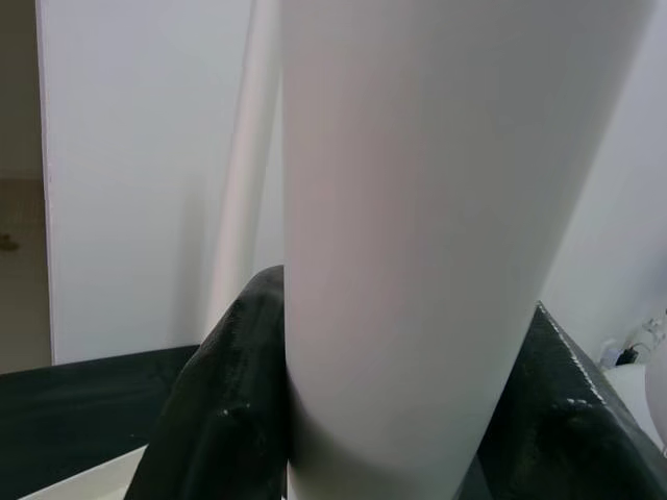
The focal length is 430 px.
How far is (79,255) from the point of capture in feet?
1.333

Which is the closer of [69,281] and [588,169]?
[588,169]

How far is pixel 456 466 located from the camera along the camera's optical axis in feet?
0.209

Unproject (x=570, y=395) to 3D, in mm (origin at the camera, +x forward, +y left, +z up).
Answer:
(56, -31, -20)

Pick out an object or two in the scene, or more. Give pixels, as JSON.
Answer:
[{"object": "white table leg", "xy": [437, 207]}]

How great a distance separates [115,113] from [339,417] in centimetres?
41.2

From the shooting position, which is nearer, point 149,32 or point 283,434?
point 283,434

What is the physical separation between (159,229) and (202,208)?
0.158 feet

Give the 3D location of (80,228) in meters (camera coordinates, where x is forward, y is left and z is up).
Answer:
(0.400, 0.239, 0.017)

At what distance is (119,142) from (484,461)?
421mm

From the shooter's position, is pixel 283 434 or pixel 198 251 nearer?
pixel 283 434

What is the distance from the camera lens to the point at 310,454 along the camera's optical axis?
6.2 cm

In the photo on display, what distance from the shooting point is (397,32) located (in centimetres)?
4.8

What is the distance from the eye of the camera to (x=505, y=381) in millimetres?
60

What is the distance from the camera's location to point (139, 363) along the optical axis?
46.9 centimetres

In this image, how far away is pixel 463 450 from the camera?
0.062 meters

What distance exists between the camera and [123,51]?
0.376 metres

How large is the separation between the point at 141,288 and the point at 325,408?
438 millimetres
